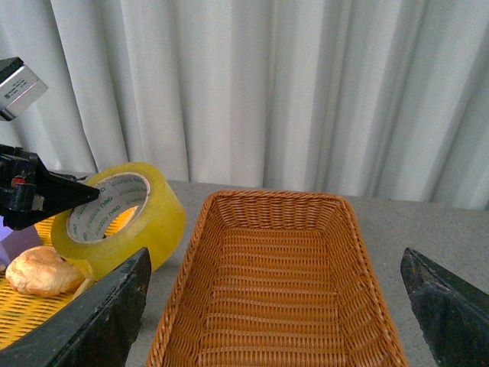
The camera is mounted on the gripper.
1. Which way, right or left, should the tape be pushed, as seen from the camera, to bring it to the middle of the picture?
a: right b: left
a
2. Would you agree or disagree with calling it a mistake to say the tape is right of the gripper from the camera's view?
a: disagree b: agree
b
